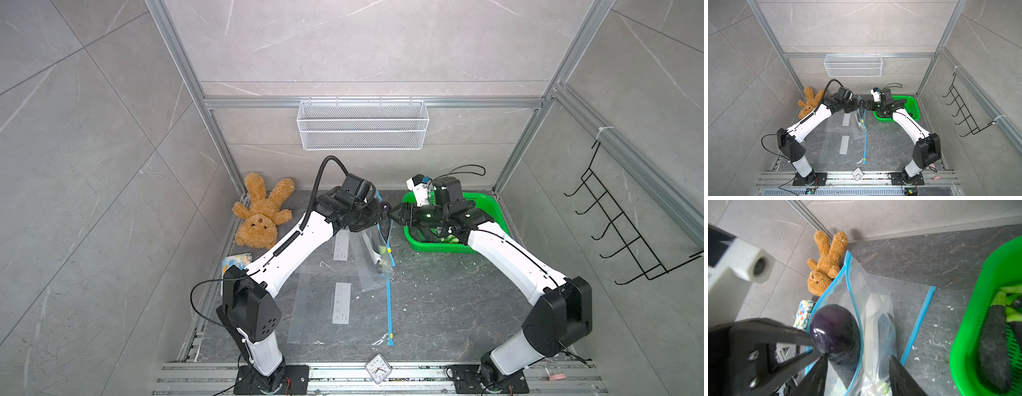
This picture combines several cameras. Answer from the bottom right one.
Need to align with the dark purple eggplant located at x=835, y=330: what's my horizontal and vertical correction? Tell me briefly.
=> 1.9 centimetres left and 2.8 centimetres up, roughly.
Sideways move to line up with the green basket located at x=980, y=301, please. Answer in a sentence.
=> It comes to 19.0 centimetres right.
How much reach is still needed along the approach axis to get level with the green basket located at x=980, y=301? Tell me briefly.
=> 9.2 centimetres ahead.
